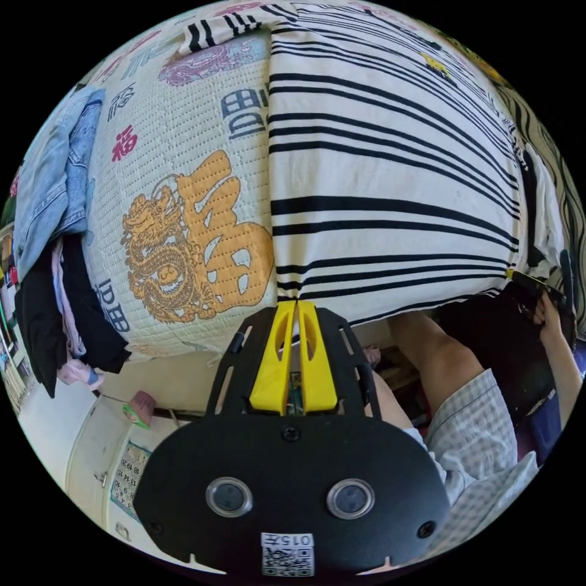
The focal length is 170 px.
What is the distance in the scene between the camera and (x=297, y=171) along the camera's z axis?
0.377 ft

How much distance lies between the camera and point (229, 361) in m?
0.077

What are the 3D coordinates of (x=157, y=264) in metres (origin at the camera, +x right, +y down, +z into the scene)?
(-0.142, -0.035, 0.138)

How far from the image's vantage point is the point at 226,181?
0.118 meters

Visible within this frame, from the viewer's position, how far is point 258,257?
0.149 meters

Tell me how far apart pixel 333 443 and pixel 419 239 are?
8.14 inches

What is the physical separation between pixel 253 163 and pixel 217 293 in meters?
0.122

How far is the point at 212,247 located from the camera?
140mm

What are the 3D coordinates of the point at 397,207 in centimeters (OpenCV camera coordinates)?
(10.1, -9.2, 14.0)

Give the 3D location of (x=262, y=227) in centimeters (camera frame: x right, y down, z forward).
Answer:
(-3.0, -6.2, 13.9)

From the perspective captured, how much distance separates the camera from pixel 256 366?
0.246 feet

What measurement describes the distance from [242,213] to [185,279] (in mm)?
85

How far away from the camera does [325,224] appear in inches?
5.57

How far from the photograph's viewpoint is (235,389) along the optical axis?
65 millimetres

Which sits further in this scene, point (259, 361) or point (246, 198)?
point (246, 198)

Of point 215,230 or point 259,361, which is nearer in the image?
point 259,361

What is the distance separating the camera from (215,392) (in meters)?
0.064

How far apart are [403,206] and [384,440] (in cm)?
19.0

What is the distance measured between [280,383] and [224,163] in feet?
0.546

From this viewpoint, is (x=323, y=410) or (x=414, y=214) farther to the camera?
(x=414, y=214)

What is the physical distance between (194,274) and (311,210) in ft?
0.402
